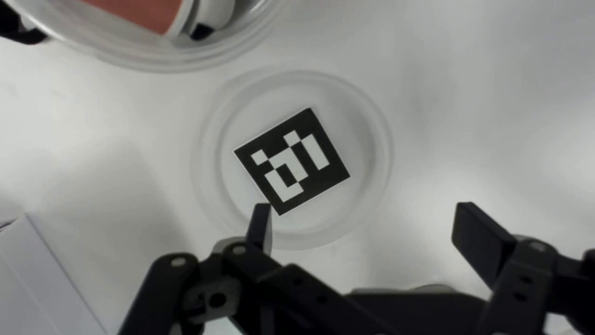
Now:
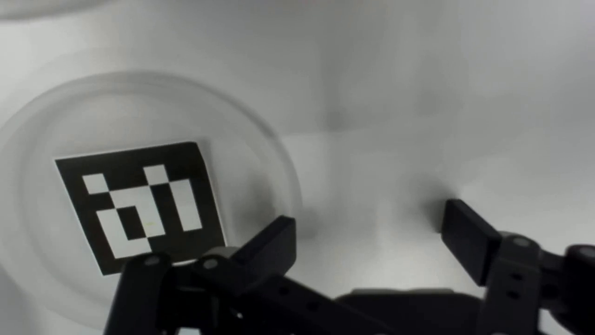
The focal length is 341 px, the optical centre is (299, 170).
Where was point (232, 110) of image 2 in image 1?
[327, 79]
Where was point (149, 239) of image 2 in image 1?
[299, 182]
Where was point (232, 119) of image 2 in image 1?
[328, 85]
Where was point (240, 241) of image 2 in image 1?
[355, 165]
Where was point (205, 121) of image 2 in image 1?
[312, 93]
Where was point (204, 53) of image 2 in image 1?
[300, 50]
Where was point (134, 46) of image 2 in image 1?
[260, 63]
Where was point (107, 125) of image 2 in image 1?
[257, 117]
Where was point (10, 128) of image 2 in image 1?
[205, 138]
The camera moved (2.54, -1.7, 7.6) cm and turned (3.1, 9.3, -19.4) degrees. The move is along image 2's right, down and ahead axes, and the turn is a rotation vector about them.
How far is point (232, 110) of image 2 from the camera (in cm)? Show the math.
In image 1: (327, 79)
Lens distortion: small
Without the rotation = (327, 79) rotated by (-3.1, -9.3, 19.4) degrees = (298, 104)
Disparity in x = 298 - 232 = 66 px
Pixels from centre = 298 - 299 = -1 px
Depth = (focal length * move right - pixels from centre * move ahead) / disparity = (341 * 2.54 - (-1) * 7.6) / 66 = (866.14 - (-7.6)) / 66 = 873.74 / 66 = 13.2 cm
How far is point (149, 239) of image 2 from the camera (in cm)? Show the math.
In image 1: (299, 182)
Lens distortion: small
Without the rotation = (299, 182) rotated by (-3.1, -9.3, 19.4) degrees = (237, 190)
Disparity in x = 237 - 149 = 88 px
Pixels from centre = 237 - 299 = -62 px
Depth = (focal length * move right - pixels from centre * move ahead) / disparity = (341 * 2.54 - (-62) * 7.6) / 88 = (866.14 - (-471.2)) / 88 = 1337.34 / 88 = 15.2 cm
